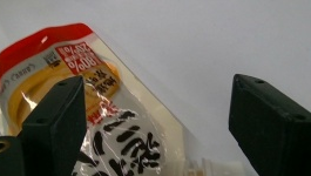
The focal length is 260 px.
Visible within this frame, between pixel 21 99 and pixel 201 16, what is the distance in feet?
0.46

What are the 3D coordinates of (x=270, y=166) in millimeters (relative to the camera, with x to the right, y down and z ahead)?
(33, 23, 78)

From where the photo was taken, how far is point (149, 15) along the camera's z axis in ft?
0.67

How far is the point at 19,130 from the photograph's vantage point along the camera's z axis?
14.4cm

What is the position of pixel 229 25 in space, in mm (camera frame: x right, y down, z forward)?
(54, -46, 189)

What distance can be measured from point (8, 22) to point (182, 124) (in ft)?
0.59

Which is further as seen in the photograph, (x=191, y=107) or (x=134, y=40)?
(x=134, y=40)

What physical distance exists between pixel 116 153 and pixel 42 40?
0.10 meters

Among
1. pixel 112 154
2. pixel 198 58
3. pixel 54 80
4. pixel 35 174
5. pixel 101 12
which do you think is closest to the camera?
pixel 35 174

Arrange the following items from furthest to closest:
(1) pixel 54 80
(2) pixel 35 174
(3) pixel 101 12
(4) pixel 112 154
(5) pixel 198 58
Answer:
1. (3) pixel 101 12
2. (5) pixel 198 58
3. (1) pixel 54 80
4. (4) pixel 112 154
5. (2) pixel 35 174

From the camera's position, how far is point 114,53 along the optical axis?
184 mm

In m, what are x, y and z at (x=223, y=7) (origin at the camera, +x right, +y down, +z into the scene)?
(0.052, -0.063, 0.199)

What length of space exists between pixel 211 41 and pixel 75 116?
12.7 cm

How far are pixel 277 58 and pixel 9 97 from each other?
17.3 centimetres

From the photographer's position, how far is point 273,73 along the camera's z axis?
0.17m

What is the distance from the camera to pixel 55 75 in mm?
158

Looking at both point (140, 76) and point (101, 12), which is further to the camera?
point (101, 12)

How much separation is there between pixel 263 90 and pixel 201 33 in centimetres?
11.1

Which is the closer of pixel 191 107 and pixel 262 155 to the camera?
pixel 262 155

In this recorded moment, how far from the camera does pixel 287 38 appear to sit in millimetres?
179

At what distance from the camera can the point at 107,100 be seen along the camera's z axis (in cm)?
15.0

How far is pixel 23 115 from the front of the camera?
14.7 centimetres

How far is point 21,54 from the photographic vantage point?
0.17m
